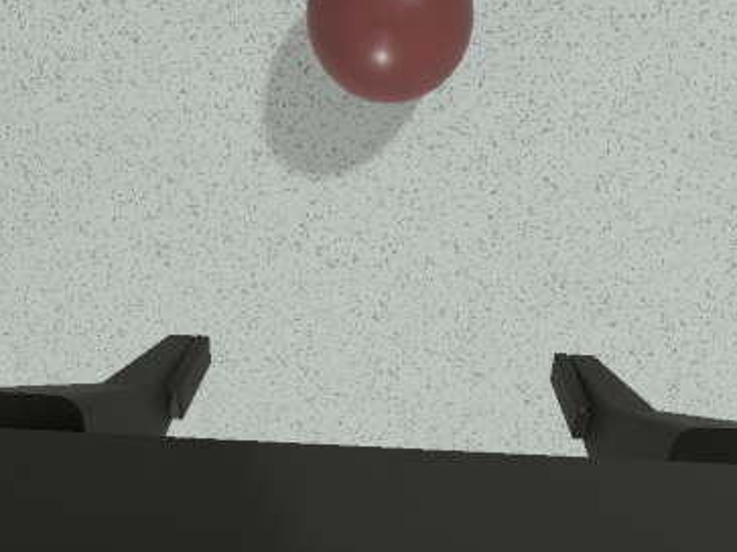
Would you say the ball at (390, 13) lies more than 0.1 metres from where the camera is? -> Yep
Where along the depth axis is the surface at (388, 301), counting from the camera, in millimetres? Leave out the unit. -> 301
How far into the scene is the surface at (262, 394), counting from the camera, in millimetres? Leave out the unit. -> 326
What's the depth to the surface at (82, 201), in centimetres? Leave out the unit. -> 28.9
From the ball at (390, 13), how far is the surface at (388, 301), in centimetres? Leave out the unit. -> 13.8
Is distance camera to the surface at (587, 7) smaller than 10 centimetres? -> Nope
